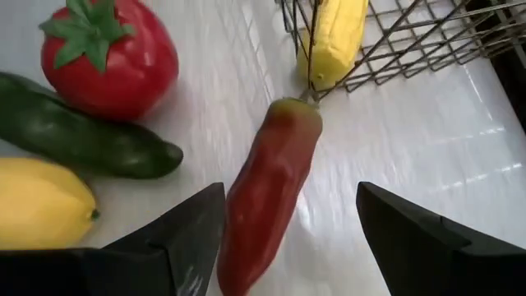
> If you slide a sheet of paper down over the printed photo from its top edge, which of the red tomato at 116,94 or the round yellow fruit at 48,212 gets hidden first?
The red tomato.
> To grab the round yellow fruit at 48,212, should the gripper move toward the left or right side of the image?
Left.
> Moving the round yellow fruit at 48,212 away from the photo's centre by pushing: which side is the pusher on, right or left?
Right.
